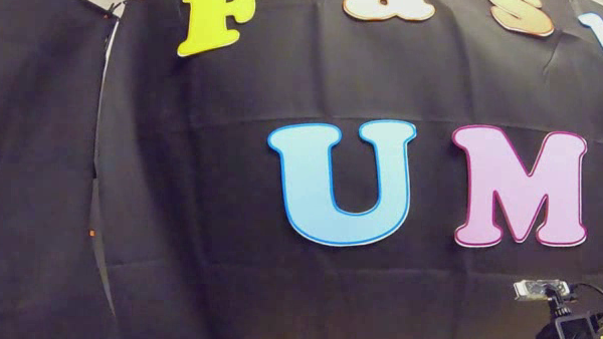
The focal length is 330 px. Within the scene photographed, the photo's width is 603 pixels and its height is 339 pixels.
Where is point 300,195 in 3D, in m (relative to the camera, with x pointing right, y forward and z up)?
(-0.001, 0.729, -0.066)

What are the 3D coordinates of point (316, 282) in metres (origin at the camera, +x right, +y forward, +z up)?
(0.036, 0.715, -0.301)

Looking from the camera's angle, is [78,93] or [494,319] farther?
[78,93]

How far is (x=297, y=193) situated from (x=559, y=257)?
68.4cm

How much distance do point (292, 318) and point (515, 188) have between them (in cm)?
65.8

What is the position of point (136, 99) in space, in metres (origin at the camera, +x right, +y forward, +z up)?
(-0.454, 0.816, 0.253)

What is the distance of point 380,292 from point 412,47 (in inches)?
27.27

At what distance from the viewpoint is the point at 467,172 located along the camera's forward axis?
2.187 ft

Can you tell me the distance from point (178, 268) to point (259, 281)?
0.24 m

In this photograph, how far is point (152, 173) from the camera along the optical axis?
80.5cm

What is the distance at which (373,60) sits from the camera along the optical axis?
74.3 cm

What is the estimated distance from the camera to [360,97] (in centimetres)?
73.5

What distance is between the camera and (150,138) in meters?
0.81

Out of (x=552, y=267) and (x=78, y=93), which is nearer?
(x=552, y=267)

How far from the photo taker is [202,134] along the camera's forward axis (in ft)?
2.54

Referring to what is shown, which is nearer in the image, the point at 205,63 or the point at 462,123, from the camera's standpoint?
the point at 462,123

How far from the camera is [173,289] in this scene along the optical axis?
2.514 feet

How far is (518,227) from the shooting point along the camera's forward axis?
0.62 metres

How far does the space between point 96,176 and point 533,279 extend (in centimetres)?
119.0

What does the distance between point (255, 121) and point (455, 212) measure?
51.7 centimetres

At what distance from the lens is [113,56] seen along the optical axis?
2.710ft
